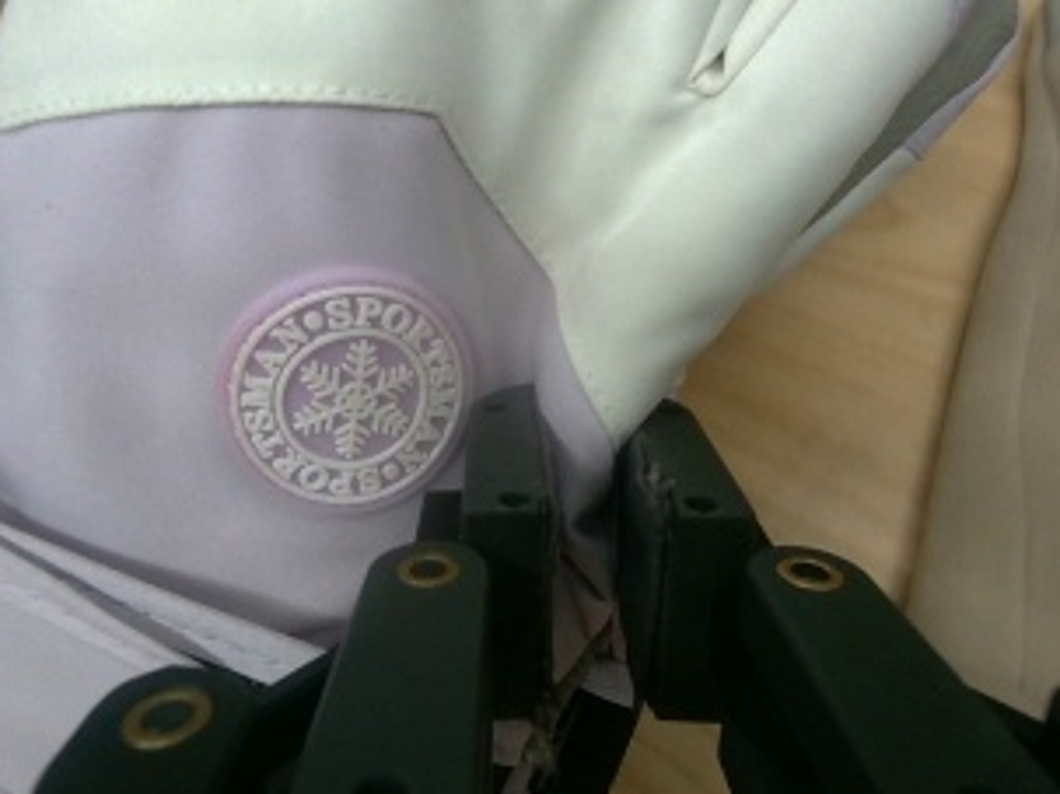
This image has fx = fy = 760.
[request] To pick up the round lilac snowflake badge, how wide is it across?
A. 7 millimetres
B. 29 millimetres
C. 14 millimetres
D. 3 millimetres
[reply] B
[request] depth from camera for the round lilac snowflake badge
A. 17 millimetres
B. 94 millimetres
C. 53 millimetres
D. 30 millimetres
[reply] B
